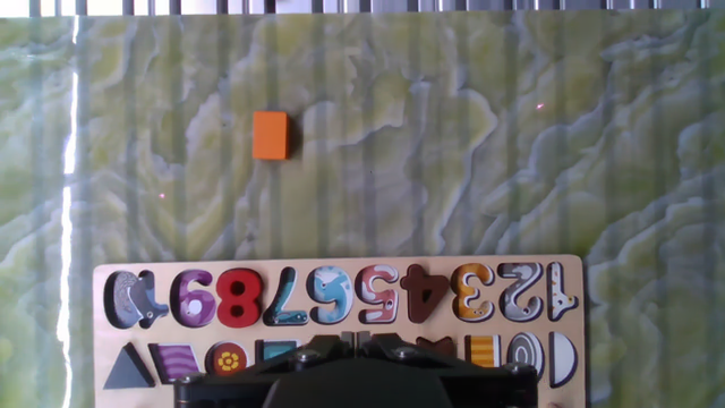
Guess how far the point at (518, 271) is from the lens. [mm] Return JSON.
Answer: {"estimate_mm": 423}
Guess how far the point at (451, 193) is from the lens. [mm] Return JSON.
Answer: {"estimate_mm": 429}
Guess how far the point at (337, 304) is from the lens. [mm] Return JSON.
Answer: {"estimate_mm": 424}
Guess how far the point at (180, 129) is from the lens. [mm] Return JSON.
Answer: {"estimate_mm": 433}
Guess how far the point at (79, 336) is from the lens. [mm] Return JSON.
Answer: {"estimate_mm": 432}
